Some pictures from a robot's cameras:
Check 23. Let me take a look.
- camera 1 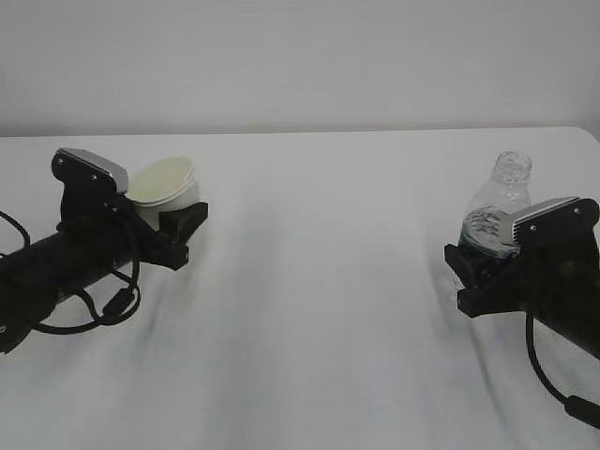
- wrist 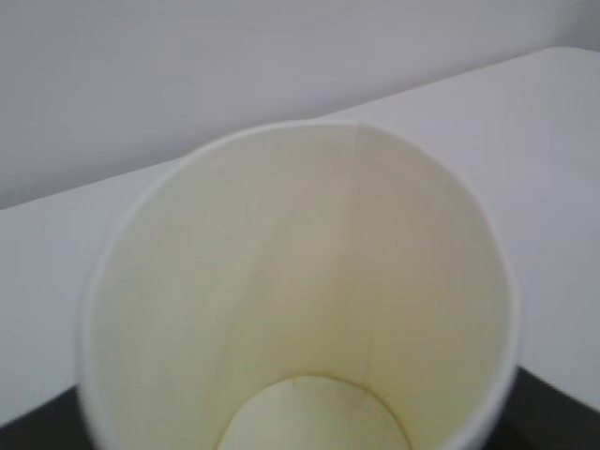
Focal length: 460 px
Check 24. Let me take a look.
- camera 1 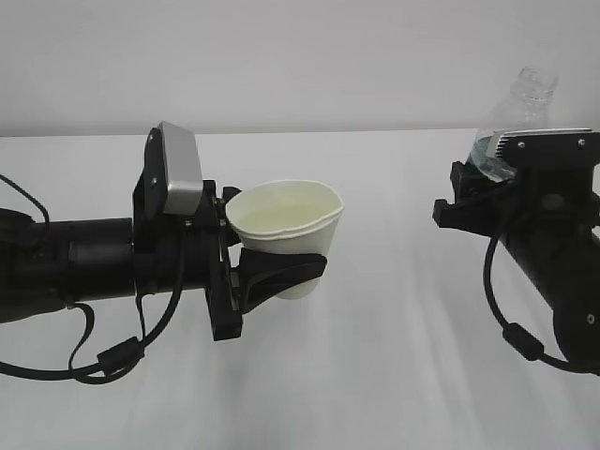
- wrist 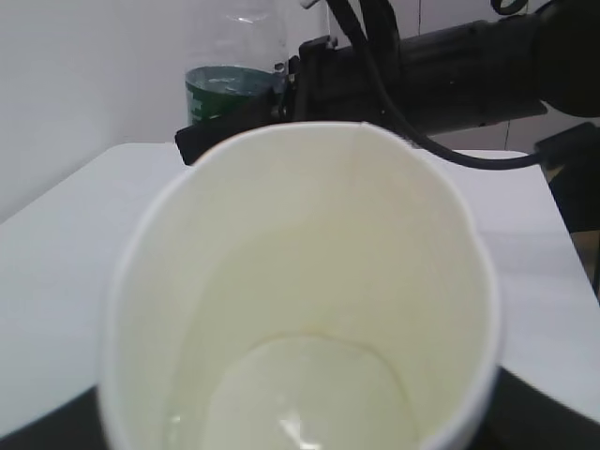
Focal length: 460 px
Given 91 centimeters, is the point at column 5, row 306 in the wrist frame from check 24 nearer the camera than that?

Yes.

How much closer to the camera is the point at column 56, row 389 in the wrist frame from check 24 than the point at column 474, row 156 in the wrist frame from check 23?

6.0 centimeters.

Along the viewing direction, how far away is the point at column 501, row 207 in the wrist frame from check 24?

47.4 centimeters.

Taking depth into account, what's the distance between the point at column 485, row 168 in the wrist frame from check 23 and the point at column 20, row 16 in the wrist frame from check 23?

33.5 centimeters.

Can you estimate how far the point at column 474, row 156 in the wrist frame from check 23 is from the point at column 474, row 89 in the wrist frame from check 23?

16.1 centimeters.

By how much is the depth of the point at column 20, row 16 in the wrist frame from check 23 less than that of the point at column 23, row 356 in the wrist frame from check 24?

4.4 centimeters.

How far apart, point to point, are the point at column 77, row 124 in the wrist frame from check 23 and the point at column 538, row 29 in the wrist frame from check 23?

58.0 centimeters.

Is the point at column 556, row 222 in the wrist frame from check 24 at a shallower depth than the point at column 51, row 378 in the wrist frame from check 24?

No.

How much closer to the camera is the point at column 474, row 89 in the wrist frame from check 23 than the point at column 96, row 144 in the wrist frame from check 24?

16.3 centimeters.

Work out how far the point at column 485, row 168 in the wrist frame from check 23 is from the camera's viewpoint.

35.1 centimeters.

